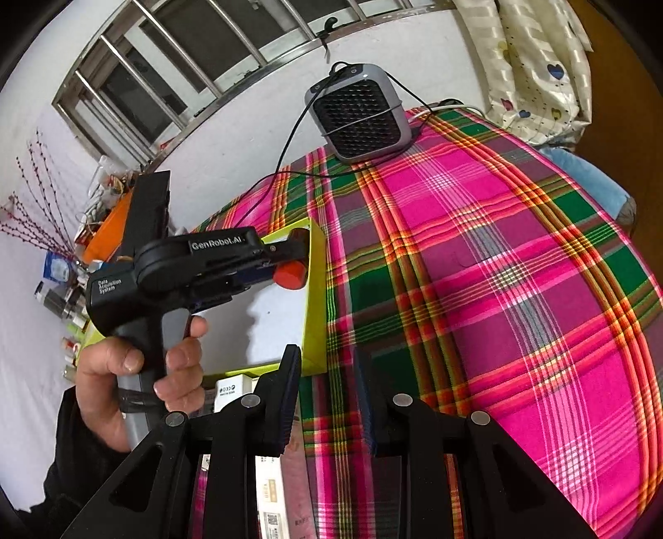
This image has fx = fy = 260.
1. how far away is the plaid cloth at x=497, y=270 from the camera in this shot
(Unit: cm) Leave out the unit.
15.7
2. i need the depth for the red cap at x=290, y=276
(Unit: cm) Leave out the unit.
23.1
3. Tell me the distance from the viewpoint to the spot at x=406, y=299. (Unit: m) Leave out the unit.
0.185
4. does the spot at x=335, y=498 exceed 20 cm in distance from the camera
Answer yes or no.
No
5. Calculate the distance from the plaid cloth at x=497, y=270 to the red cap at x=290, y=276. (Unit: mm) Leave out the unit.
174
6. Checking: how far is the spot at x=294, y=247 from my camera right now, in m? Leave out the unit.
0.221
